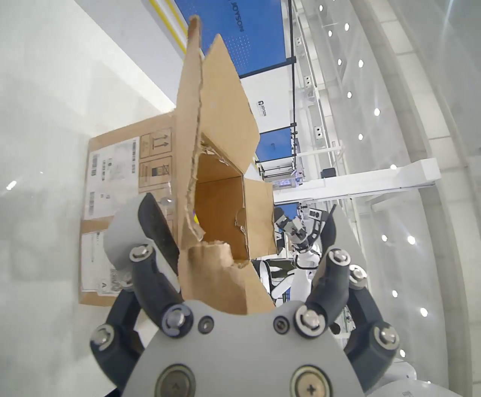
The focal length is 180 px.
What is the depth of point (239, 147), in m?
0.428
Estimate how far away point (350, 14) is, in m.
6.841
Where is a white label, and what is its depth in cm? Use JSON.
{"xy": [112, 173], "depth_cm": 23.8}
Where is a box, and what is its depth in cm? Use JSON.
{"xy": [206, 126], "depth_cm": 29.2}
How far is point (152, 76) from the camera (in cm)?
131.5
